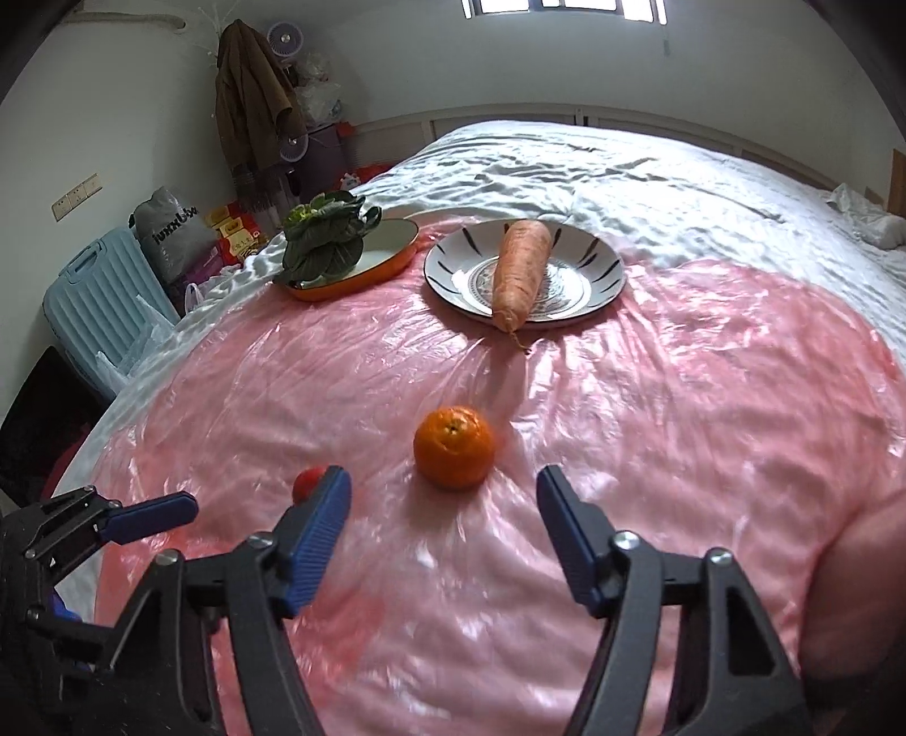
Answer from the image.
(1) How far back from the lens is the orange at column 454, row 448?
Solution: 17.3cm
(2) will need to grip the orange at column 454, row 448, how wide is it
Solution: 4.3cm
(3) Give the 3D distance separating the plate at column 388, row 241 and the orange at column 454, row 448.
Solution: 31.0cm
